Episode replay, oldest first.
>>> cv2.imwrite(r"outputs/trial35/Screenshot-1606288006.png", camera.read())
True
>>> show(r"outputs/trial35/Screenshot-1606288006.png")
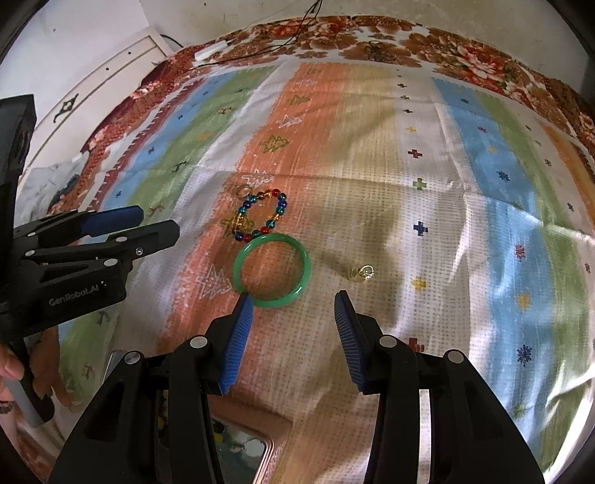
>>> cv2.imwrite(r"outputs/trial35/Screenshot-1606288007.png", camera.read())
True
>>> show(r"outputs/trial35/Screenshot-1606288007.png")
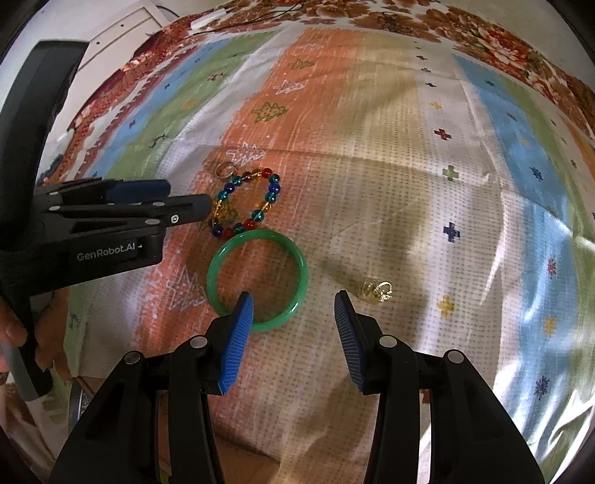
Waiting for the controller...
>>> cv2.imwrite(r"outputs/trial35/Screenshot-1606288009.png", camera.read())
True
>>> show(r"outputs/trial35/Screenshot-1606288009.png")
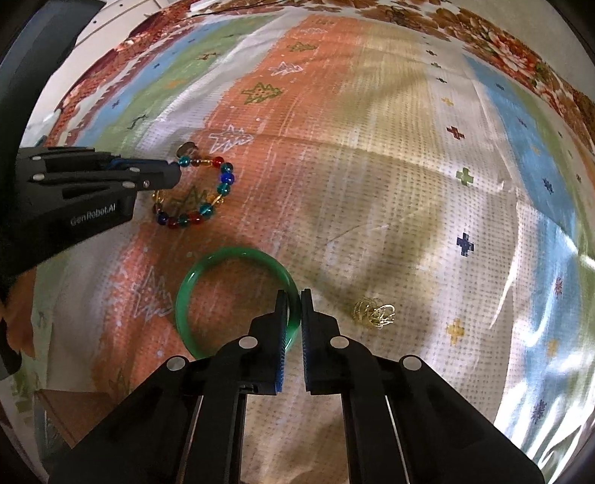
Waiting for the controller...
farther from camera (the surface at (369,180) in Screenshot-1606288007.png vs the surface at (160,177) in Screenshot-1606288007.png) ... the surface at (160,177) in Screenshot-1606288007.png
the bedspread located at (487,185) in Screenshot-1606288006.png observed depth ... 8 inches
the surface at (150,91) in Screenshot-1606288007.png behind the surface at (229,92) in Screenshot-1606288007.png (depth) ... 3 inches
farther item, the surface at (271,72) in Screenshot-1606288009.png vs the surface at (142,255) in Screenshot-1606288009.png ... the surface at (271,72) in Screenshot-1606288009.png
